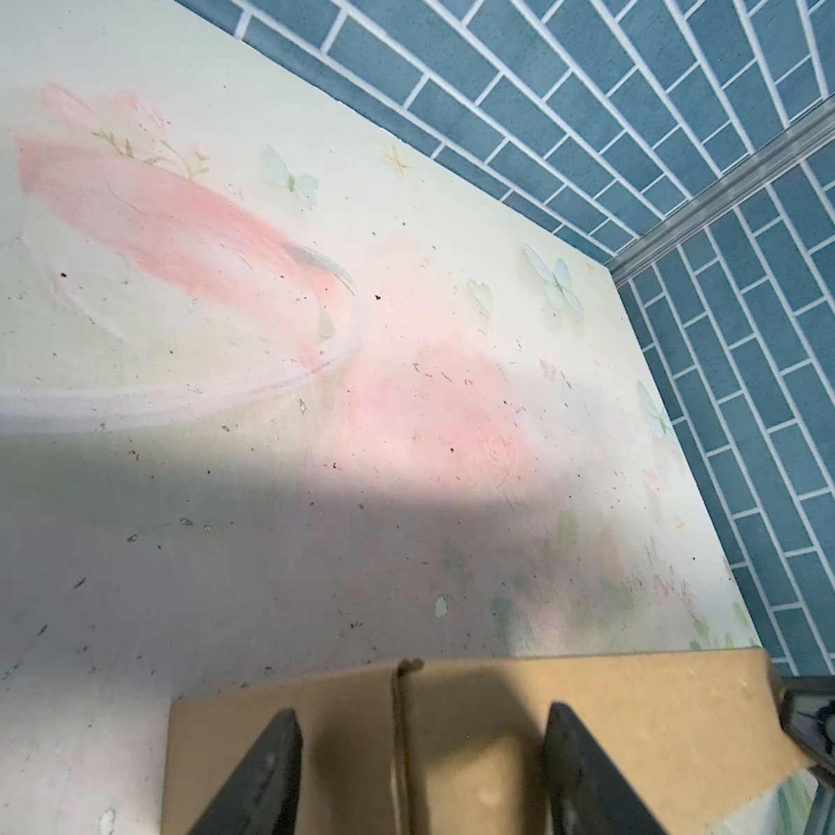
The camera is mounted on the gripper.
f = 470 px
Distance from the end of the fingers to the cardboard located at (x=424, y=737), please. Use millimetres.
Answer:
16 millimetres.
